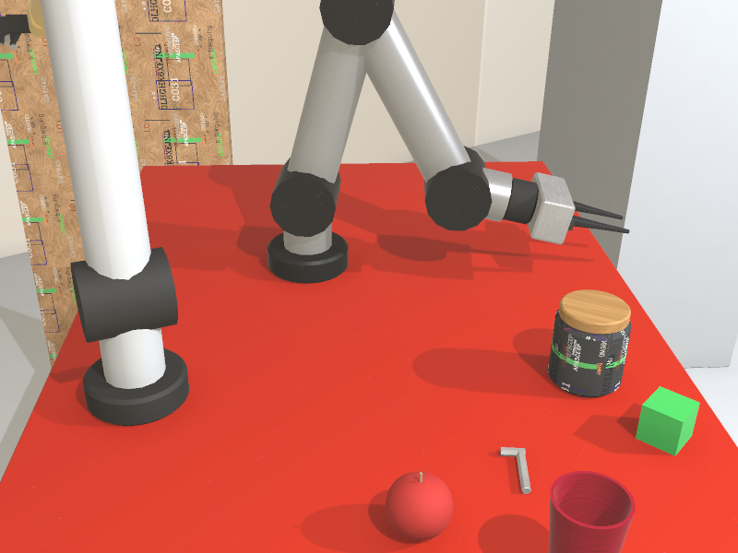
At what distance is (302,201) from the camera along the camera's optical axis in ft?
3.856

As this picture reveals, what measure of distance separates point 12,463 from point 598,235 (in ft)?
6.233

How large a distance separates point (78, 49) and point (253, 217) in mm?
644

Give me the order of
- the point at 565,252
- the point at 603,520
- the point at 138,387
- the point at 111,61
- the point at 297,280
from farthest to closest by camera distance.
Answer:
the point at 565,252, the point at 297,280, the point at 138,387, the point at 111,61, the point at 603,520

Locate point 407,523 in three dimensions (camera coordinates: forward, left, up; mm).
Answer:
(770, -34, -222)

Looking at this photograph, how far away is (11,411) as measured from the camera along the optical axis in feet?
7.443

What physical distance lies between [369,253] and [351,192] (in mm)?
244

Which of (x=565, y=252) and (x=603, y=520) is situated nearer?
(x=603, y=520)

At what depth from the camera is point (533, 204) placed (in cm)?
118.7

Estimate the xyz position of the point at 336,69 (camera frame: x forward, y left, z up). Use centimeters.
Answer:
(110.2, 4.2, 26.5)

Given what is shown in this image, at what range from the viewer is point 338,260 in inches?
48.46

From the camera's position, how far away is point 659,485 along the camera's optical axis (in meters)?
0.868

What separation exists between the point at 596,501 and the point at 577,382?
0.273 metres

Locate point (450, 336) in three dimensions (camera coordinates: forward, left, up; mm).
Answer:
(1109, -105, -78)

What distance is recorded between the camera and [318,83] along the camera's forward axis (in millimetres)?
1120

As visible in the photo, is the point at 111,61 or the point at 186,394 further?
the point at 186,394

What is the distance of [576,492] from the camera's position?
724 millimetres

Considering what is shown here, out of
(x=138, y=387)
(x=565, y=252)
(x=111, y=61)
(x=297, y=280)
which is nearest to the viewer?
(x=111, y=61)

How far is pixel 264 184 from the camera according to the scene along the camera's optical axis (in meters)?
1.551

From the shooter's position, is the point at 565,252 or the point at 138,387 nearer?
the point at 138,387

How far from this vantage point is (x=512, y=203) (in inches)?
46.71

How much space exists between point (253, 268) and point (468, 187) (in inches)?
13.40

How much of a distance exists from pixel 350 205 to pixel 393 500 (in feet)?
2.515
